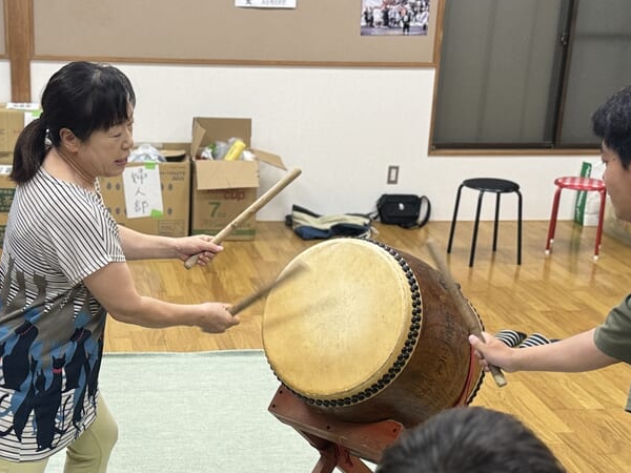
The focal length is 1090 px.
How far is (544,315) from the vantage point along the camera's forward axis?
16.8 ft

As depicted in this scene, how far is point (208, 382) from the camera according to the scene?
13.4ft

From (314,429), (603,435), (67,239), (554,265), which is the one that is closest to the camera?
(67,239)

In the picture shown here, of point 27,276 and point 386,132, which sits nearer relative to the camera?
point 27,276

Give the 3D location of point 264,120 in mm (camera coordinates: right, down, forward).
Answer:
(-308, -689, 6541)

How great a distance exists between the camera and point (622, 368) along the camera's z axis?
15.0 ft

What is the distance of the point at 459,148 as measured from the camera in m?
6.89

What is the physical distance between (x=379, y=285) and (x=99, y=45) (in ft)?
14.0

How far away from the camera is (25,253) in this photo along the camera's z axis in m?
2.18

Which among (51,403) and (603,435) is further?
(603,435)

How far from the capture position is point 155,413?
3771mm

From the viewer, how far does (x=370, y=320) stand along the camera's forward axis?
2.35 meters

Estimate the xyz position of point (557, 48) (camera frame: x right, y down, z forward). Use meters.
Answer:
(1.48, -1.15, 6.95)

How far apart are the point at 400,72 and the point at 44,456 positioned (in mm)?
4780

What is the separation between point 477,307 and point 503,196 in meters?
2.01

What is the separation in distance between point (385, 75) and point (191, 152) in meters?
1.30

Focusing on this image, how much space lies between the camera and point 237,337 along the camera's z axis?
4646 millimetres

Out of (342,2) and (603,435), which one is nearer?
(603,435)

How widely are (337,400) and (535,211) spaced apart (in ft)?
16.2

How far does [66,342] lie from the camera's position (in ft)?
7.33

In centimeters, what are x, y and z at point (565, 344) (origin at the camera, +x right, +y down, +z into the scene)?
(47, 20, 209)

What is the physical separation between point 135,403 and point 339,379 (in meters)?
1.66

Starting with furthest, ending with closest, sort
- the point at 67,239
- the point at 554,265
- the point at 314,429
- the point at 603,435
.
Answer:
the point at 554,265 > the point at 603,435 > the point at 314,429 > the point at 67,239
